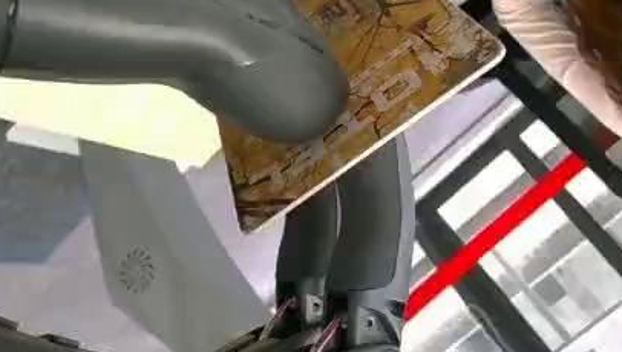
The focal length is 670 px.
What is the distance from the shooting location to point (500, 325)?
3.441 metres

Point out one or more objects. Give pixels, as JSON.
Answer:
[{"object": "card", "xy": [360, 71]}]

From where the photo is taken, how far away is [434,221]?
377.4 cm

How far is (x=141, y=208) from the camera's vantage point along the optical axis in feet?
4.671

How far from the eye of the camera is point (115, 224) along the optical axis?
144.2 cm

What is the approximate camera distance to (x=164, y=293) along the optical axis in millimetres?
1355
